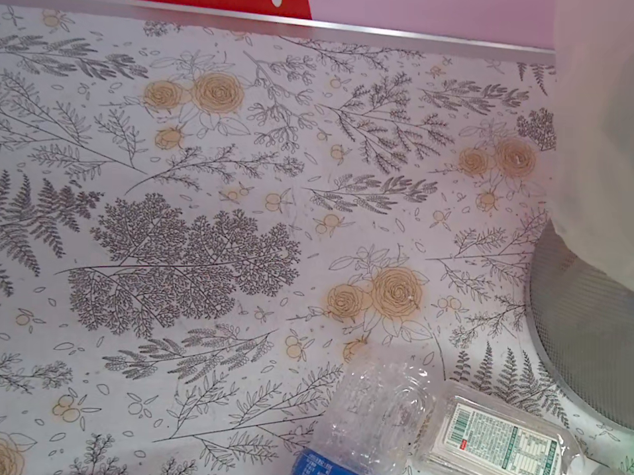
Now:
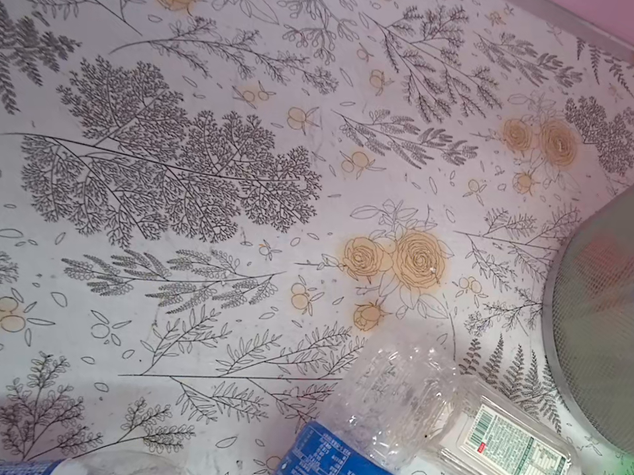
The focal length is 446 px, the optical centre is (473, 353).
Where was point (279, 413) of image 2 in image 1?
[288, 451]
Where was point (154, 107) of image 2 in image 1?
[161, 224]
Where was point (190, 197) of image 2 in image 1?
[194, 286]
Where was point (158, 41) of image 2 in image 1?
[159, 174]
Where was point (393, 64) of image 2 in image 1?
[350, 136]
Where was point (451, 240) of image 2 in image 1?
[424, 267]
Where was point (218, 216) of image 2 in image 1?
[218, 296]
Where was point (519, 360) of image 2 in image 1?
[511, 362]
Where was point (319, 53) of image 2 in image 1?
[285, 146]
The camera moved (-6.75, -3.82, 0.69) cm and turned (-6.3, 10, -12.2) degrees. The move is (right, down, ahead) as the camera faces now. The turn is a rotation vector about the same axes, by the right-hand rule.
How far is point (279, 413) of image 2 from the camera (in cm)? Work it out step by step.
In image 1: (288, 451)
Lens distortion: small, but non-square pixels can throw off triangulation
Estimated depth ≈ 28.3 cm
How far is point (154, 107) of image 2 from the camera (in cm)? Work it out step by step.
In image 1: (161, 224)
Lens distortion: small, but non-square pixels can throw off triangulation
Estimated depth ≈ 27.1 cm
